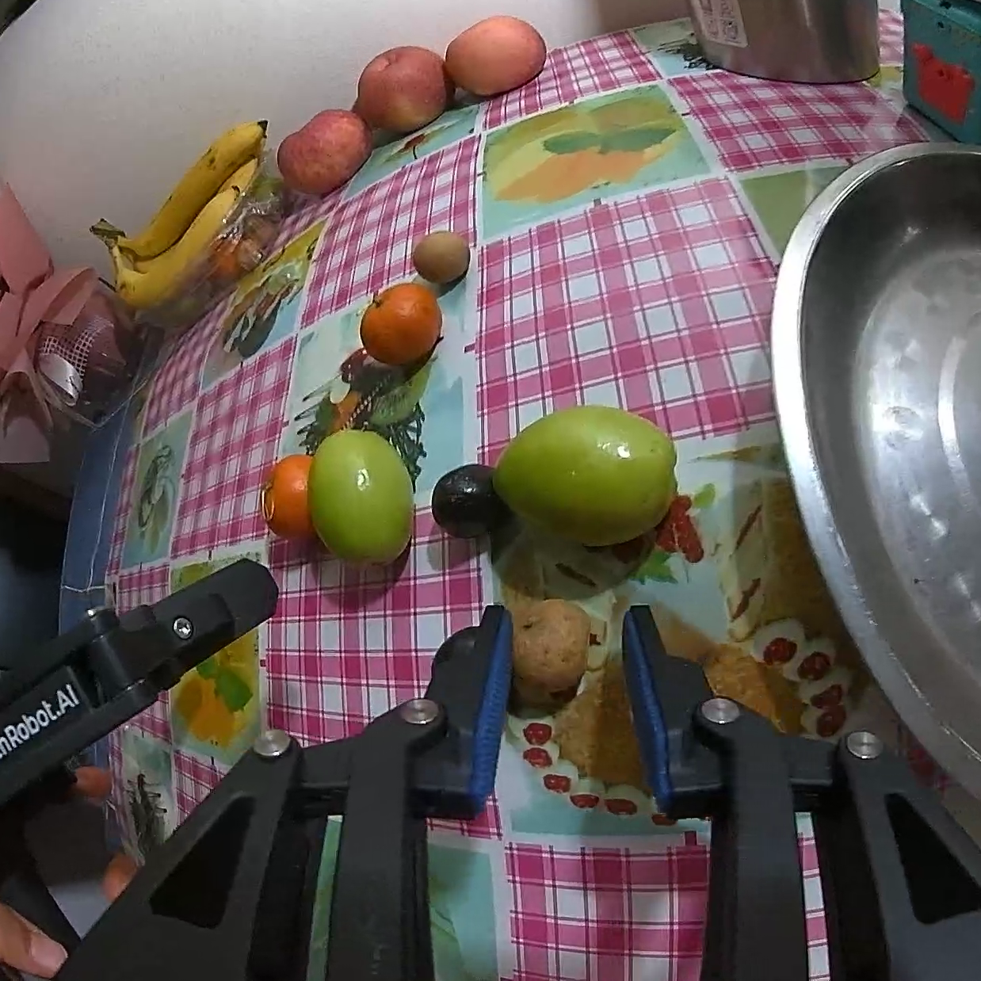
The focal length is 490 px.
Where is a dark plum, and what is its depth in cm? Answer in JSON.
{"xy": [467, 498], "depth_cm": 14.8}
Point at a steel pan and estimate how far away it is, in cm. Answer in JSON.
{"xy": [866, 552], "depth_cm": 10.4}
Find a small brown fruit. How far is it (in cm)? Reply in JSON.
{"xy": [549, 649], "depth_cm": 12.4}
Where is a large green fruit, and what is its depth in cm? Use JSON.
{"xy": [587, 473], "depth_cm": 12.2}
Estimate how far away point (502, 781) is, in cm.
13.7
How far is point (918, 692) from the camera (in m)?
0.079
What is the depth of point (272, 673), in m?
0.185
